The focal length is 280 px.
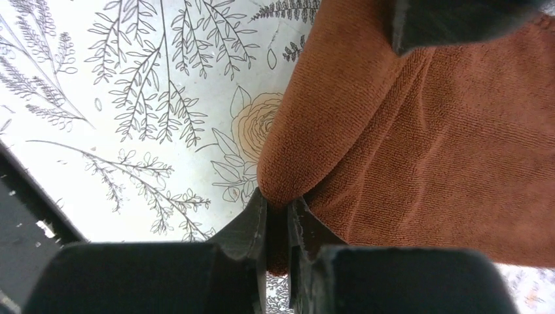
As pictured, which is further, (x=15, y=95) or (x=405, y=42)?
(x=15, y=95)

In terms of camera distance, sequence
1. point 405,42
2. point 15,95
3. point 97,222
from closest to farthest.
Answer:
point 405,42 → point 15,95 → point 97,222

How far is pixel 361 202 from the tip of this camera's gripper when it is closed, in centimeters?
4.7

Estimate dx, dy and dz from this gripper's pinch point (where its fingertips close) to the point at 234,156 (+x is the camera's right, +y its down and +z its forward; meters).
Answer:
(-0.023, -0.019, 0.001)

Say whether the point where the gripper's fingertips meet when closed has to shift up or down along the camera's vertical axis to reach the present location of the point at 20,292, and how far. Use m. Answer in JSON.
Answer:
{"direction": "down", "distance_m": 0.052}

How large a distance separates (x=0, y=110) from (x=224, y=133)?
0.098m

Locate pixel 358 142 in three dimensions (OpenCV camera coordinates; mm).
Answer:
(39, -9, 139)

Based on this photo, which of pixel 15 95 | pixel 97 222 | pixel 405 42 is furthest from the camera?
pixel 97 222

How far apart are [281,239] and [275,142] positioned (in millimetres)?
43

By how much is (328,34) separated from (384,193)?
0.294 feet

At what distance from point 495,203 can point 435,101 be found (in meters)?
0.084

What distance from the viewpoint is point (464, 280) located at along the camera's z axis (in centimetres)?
3.1

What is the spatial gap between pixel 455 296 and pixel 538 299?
304 millimetres

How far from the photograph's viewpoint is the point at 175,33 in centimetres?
12.9

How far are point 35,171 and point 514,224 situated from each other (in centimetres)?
27.8

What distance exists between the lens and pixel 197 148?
146mm

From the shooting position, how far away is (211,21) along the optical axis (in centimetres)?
13.0

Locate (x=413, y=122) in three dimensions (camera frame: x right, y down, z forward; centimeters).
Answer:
(6.9, -2.0, 14.7)

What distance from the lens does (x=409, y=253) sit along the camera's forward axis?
33 millimetres

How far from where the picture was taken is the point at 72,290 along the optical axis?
31 mm

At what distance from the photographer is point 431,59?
141 millimetres

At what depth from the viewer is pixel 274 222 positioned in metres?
0.124

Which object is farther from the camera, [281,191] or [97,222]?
[97,222]

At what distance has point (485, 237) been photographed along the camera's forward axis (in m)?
0.182

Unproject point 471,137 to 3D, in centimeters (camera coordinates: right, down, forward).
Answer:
(10.8, -1.3, 15.8)

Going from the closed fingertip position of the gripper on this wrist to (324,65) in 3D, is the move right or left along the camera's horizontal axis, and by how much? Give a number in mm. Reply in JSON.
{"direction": "right", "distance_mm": 19}

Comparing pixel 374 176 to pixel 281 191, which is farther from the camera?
pixel 374 176
